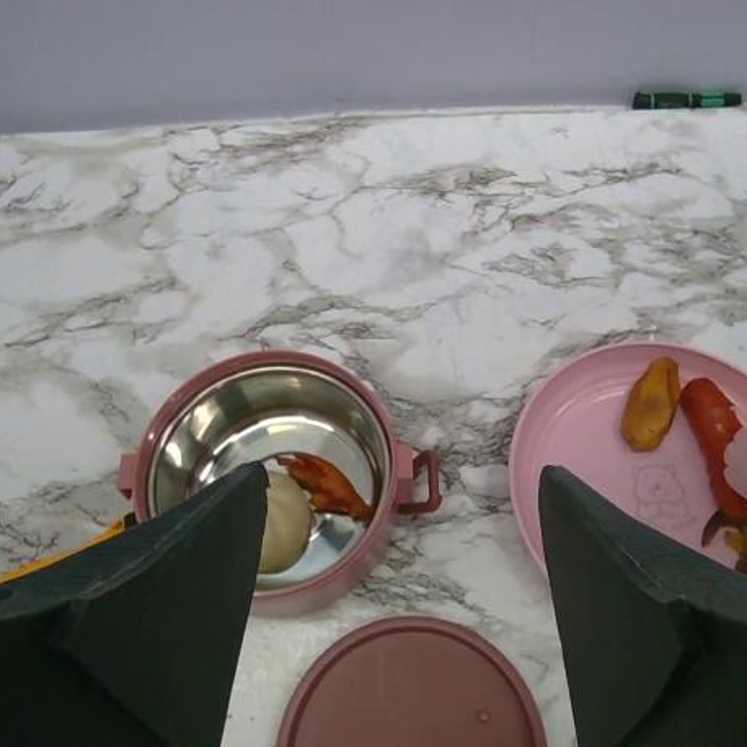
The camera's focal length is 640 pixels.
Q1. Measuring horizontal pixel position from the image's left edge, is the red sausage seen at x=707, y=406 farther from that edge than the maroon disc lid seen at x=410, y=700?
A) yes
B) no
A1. A

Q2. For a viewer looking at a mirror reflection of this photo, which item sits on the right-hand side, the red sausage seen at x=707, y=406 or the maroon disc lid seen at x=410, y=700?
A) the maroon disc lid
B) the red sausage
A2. A

